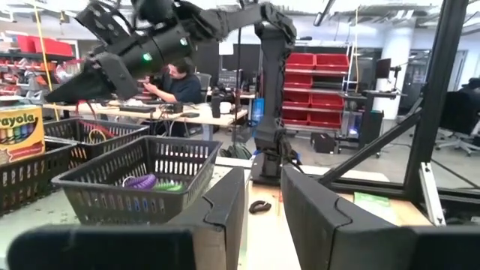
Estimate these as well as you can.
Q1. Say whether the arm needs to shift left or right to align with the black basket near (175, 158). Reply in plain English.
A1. Relative to the end effector, the black basket near (175, 158) falls on the left.

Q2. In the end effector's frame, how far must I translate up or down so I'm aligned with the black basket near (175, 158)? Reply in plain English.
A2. The up/down move of the end effector in its own frame that lines it up with the black basket near (175, 158) is 8.5 cm down.

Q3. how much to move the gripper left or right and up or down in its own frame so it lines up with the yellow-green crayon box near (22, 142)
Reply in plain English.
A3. To center the yellow-green crayon box near (22, 142) on the tool axis, the gripper moves 24.0 cm to the left and 3.5 cm down.

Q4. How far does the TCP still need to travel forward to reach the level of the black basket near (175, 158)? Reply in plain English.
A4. In the gripper's forward direction, the gap from the tips to the black basket near (175, 158) measures 20.5 cm.

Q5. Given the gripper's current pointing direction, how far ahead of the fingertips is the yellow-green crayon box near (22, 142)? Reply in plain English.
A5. Only counting the approach direction, the yellow-green crayon box near (22, 142) is forward of the fingertip plane by 13.7 cm.

